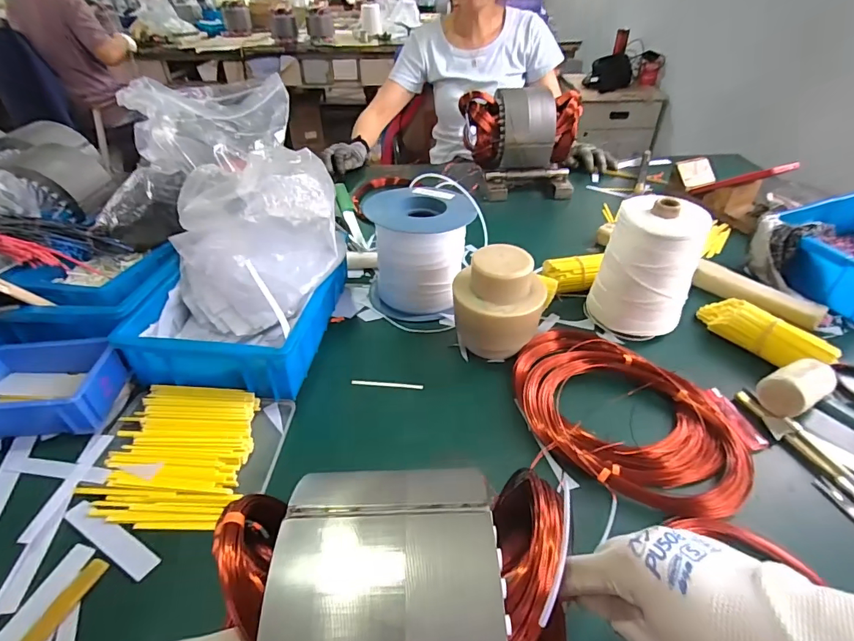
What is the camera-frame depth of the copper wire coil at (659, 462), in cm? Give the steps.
Edges: (514, 364), (751, 488)
Physical span across the view ≈ 29.0 cm
Apparent span = √((751 − 514)² + (488 − 364)²) = 267 px
Focal length ≈ 460 px
Depth = focal length × physical span / apparent span = 460 × 29.0 / 267 = 50.0 cm
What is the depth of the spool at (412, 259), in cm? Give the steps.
Edges: (410, 187), (411, 315)
Physical span across the view ≈ 18.4 cm
Apparent span = √((411 − 410)² + (315 − 187)²) = 128 px
Depth = focal length × physical span / apparent span = 460 × 18.4 / 128 = 66.1 cm
